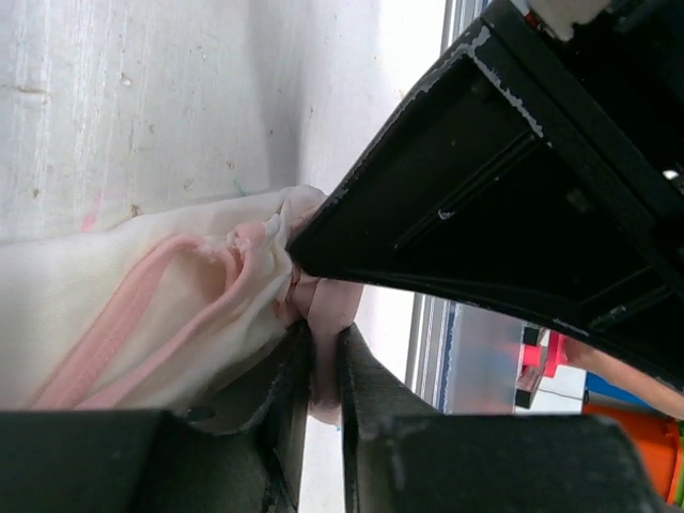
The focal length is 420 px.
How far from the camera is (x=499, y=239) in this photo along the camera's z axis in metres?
0.094

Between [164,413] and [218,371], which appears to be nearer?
[164,413]

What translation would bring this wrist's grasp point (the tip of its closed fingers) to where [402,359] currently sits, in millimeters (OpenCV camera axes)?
(40, 36, 104)

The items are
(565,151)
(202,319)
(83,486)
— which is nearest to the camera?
(83,486)

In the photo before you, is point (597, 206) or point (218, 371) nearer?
point (597, 206)

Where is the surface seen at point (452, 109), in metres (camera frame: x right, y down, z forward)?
(0.021, -0.031, 0.085)

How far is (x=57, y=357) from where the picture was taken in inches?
3.20

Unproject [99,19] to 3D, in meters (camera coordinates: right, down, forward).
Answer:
(-0.050, -0.048, 0.083)

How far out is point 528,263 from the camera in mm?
93

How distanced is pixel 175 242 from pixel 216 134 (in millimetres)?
33

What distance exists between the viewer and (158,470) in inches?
1.34

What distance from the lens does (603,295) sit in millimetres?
87

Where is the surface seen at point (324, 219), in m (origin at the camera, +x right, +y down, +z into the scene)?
(-0.007, -0.011, 0.116)

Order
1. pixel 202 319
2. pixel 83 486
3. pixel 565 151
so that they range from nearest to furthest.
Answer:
1. pixel 83 486
2. pixel 565 151
3. pixel 202 319

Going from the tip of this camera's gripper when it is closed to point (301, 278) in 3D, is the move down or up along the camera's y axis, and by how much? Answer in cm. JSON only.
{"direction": "up", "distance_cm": 1.9}

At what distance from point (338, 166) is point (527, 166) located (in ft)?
0.309

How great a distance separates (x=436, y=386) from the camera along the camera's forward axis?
304 mm

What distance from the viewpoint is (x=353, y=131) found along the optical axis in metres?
0.174

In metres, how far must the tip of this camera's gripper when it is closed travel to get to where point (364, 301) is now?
0.054

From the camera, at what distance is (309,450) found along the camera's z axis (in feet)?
0.557

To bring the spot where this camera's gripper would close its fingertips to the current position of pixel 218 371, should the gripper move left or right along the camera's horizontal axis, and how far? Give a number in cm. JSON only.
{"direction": "left", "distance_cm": 2.5}

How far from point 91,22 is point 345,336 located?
96 millimetres

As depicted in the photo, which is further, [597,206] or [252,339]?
[252,339]

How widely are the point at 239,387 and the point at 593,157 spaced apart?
0.266ft

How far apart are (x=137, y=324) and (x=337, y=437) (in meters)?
0.125

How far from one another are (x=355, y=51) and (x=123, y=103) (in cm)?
10.7

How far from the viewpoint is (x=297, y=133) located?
0.142m
